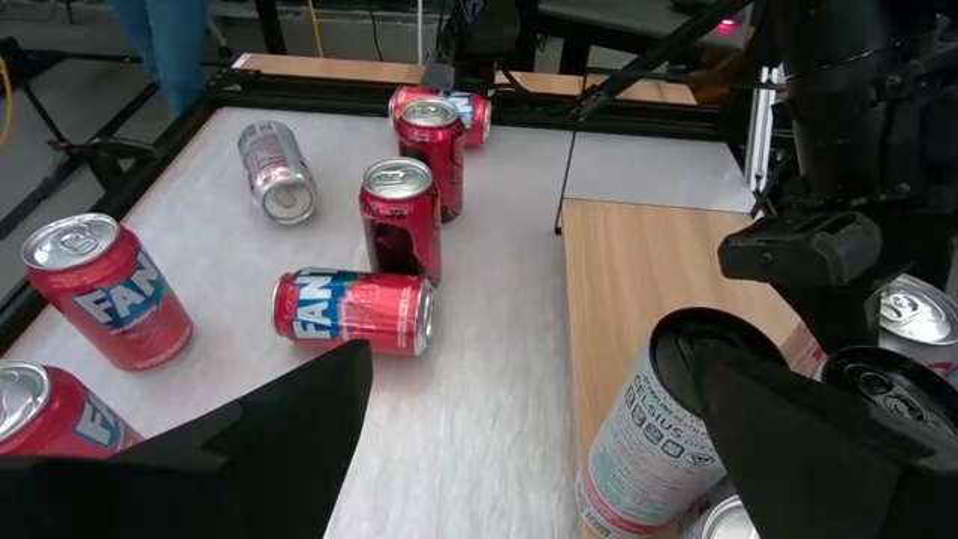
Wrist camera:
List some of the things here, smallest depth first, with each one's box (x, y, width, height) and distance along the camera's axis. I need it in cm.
black top can: [650, 307, 137, 111]; 19.5 cm
silver soda can: [575, 308, 209, 230]; 20.2 cm
red soda can: [0, 361, 142, 97]; 24.3 cm
red soda can: [21, 214, 172, 157]; 31.4 cm
red soda can: [359, 159, 83, 127]; 36.9 cm
red soda can: [272, 268, 162, 88]; 37.2 cm
red soda can: [397, 97, 67, 126]; 44.3 cm
silver soda can: [238, 120, 79, 105]; 47.7 cm

